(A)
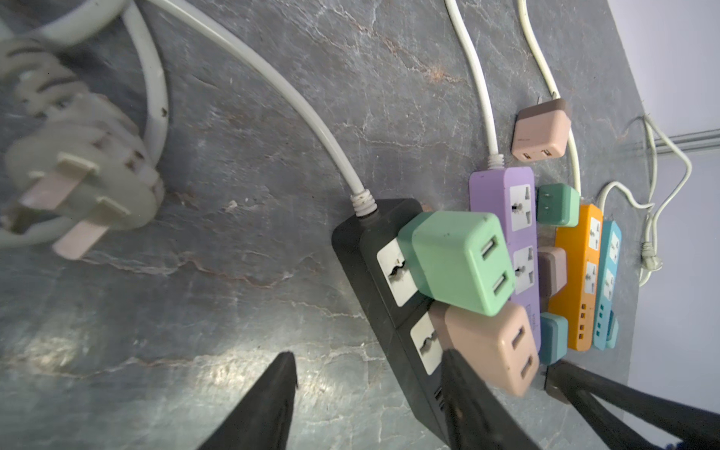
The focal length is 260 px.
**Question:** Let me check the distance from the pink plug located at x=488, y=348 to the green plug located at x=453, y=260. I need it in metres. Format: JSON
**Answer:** {"value_m": 0.049}

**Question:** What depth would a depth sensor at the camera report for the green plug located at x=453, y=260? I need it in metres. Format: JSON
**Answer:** {"value_m": 0.112}

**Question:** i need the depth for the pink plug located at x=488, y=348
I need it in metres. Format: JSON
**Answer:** {"value_m": 0.126}

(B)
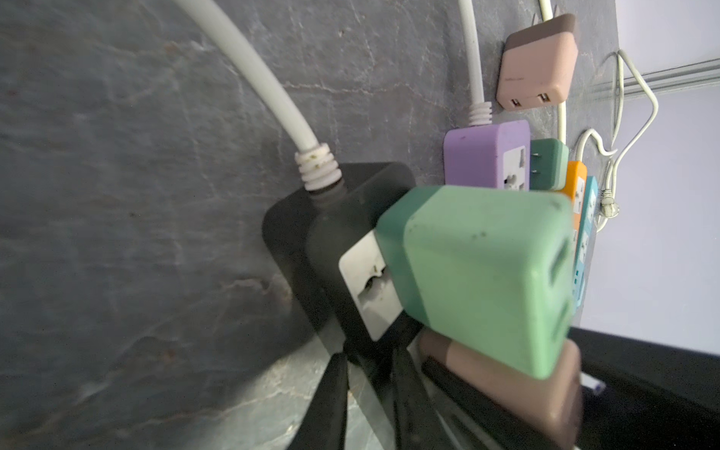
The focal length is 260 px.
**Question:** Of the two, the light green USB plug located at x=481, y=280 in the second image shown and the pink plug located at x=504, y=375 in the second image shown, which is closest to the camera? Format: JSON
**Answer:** {"value": "light green USB plug"}

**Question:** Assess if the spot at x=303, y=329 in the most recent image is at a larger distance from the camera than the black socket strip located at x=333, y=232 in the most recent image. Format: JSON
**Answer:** {"value": true}

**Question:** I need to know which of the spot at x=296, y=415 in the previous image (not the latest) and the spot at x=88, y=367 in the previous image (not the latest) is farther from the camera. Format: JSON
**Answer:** {"value": "spot at x=296, y=415 in the previous image (not the latest)"}

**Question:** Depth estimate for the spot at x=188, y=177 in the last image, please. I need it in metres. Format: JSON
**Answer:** {"value_m": 0.076}

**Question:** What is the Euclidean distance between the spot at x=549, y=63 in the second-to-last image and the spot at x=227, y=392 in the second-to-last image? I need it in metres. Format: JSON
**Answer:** {"value_m": 0.425}

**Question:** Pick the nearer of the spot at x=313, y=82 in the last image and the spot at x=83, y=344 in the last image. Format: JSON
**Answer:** {"value": "spot at x=83, y=344 in the last image"}

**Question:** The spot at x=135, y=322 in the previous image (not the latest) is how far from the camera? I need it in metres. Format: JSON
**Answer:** {"value_m": 0.110}

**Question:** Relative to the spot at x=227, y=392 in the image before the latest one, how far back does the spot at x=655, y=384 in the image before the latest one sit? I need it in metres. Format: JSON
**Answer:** {"value_m": 0.390}

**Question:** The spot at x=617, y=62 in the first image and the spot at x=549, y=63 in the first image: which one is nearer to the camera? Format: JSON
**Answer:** {"value": "spot at x=549, y=63 in the first image"}

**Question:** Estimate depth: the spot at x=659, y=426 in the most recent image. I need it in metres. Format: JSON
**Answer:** {"value_m": 0.083}

